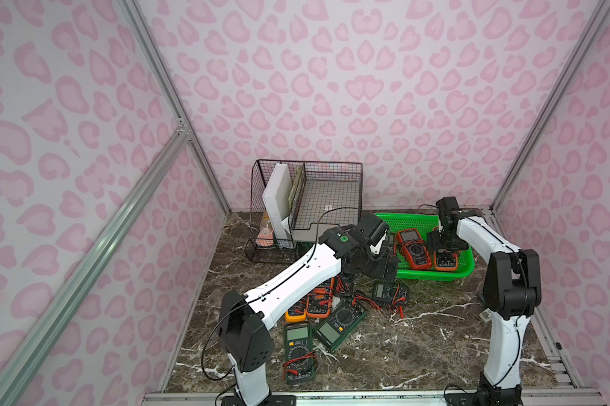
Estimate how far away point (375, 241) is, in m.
0.629
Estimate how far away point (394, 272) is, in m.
0.704
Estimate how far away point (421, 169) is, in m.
1.129
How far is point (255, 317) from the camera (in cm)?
44.6
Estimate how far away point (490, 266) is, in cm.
58.8
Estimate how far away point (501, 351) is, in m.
0.614
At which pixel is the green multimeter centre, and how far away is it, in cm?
(343, 319), 88.7 cm
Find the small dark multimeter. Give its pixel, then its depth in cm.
(394, 293), 92.0 cm
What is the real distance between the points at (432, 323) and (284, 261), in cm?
56.0
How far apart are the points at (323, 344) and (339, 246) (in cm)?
43.4
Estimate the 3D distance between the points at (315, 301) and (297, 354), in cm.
16.8
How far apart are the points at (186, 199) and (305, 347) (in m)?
0.658
